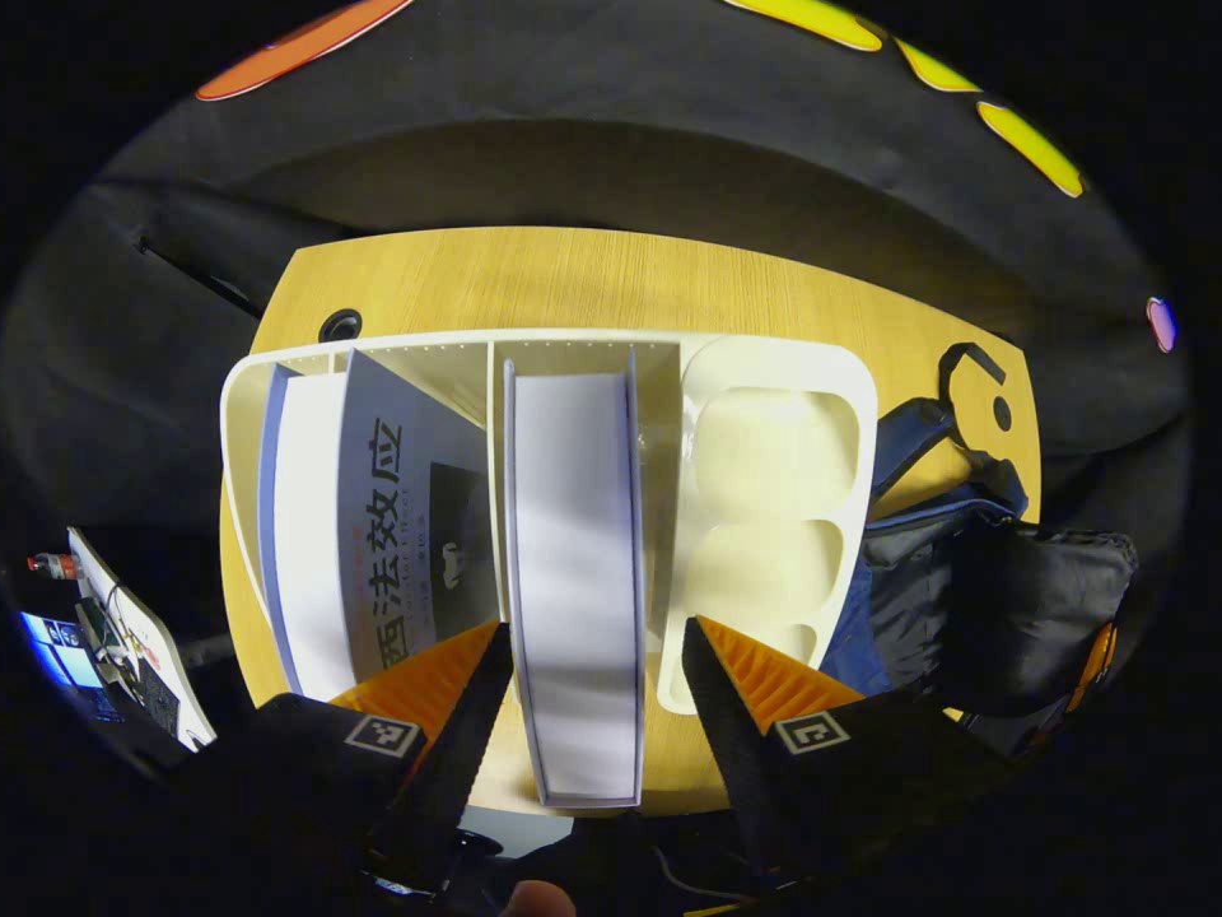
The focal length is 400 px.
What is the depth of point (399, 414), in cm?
12.6
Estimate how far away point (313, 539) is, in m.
0.090
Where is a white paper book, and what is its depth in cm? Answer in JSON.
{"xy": [572, 469], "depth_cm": 11.5}
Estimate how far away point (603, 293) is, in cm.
34.6
